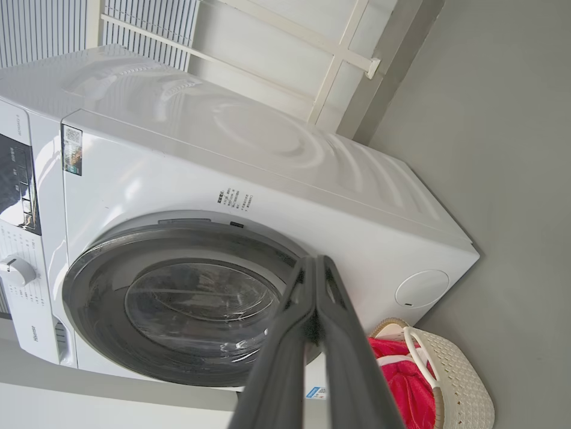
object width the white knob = 2 inches
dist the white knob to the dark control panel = 7 inches
